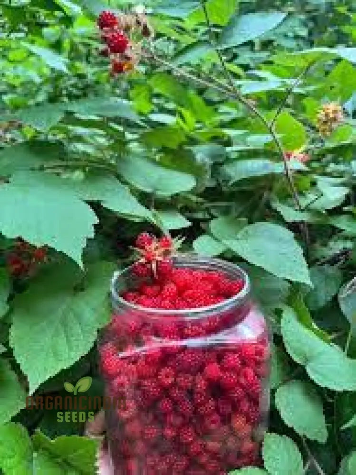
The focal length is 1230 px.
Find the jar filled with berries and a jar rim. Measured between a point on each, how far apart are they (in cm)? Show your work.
Jar filled with berries: pixel (185, 365), depth ≈ 78.1 cm
Jar rim: pixel (188, 310), depth ≈ 77.8 cm
Offset in the image plane ≈ 3.5 cm
Depth offset = 78.1 - 77.8 = 0.3 cm
Straight-line distance = sqrt(offset in the image plane^2 + depth offset^2) = sqrt(3.5^2 + 0.3^2) = 3.5 cm
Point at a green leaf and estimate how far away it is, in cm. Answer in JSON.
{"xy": [58, 319], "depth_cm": 82.8}
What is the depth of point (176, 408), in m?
0.787
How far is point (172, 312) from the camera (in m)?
0.779
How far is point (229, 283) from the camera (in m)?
0.825
